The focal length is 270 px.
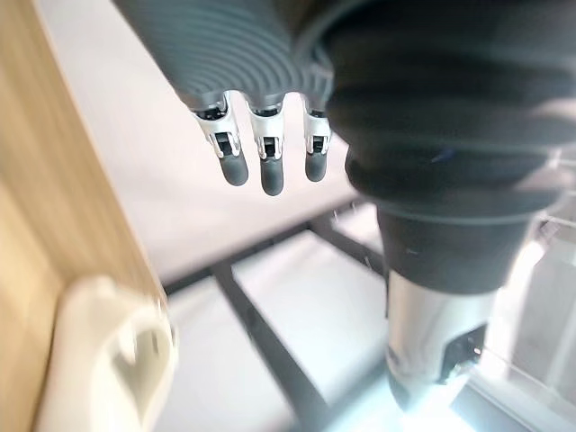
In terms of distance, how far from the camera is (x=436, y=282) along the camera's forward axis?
0.062 metres

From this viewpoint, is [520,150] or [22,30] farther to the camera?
[22,30]

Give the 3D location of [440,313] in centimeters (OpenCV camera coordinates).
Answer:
(3.4, 2.1, 6.5)

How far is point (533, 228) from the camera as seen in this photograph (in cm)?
5.9

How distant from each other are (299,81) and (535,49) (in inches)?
1.83

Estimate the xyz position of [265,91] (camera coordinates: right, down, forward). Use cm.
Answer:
(-0.8, -3.6, 7.3)

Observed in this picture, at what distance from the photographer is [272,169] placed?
0.183 meters

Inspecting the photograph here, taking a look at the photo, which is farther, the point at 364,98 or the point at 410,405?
the point at 410,405

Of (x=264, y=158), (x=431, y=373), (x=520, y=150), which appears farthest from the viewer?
(x=264, y=158)

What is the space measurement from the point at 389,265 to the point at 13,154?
27.6cm

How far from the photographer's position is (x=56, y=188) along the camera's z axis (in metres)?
0.224

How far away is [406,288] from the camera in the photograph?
0.068m

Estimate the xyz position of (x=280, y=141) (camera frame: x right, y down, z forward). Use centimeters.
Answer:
(-0.9, -4.8, 16.0)

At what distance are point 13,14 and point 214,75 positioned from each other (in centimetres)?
22.6

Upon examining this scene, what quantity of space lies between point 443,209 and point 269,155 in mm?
128

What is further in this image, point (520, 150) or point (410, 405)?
point (410, 405)

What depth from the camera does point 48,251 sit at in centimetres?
23.5

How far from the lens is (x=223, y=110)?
0.378 feet

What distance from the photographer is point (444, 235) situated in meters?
0.057

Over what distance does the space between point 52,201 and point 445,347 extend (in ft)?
0.946

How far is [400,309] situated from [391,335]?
1.4 cm

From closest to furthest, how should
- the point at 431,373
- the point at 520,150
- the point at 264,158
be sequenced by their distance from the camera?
1. the point at 520,150
2. the point at 431,373
3. the point at 264,158

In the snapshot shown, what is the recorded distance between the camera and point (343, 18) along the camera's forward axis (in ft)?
0.161
